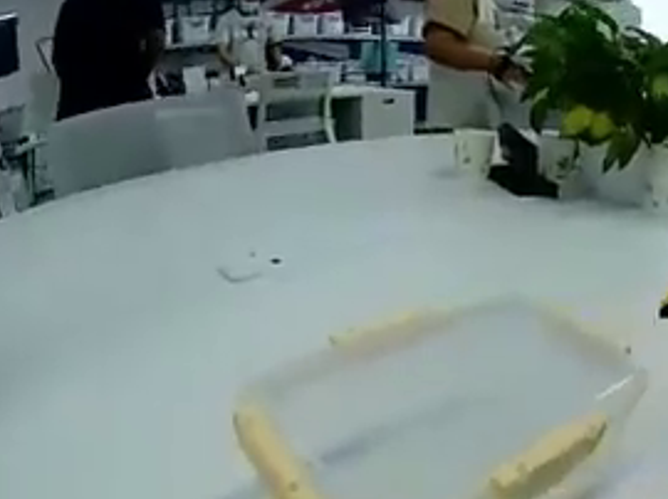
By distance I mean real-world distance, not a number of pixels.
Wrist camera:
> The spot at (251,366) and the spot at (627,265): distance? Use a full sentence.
The straight-line distance between the spot at (251,366) and the spot at (627,265) is 41.2 cm.
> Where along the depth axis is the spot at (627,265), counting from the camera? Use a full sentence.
In camera coordinates, the spot at (627,265) has a depth of 50.9 cm.
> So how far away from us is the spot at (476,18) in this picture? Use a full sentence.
The camera sees the spot at (476,18) at a depth of 148.4 cm.
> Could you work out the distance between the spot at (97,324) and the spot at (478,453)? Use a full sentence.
As the crow flies, the spot at (97,324) to the spot at (478,453) is 34.1 cm.
